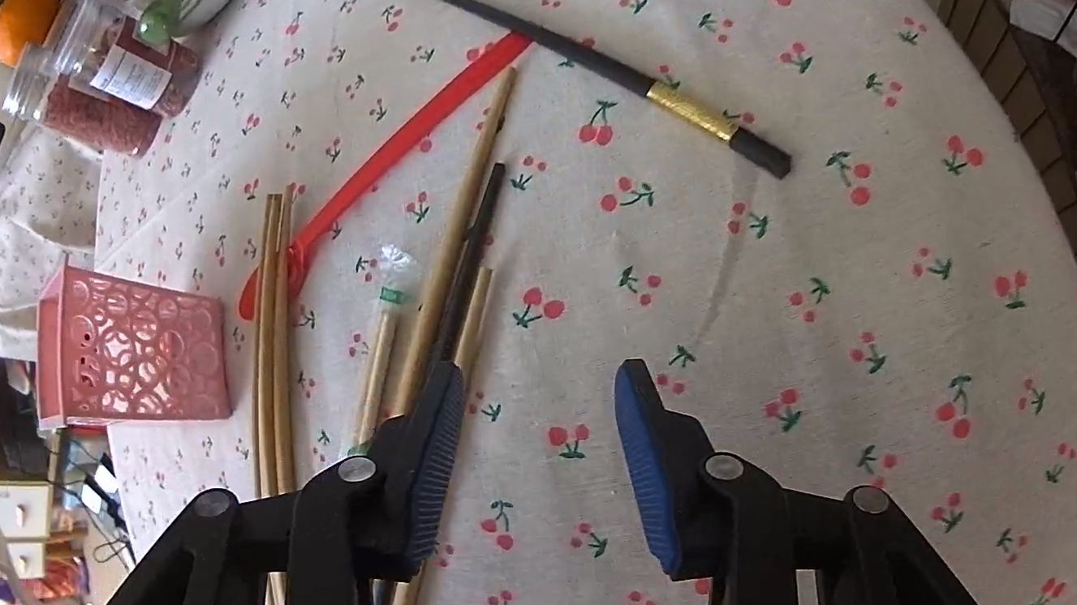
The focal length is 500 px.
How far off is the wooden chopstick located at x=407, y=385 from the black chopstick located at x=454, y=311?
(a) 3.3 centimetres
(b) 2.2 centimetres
a

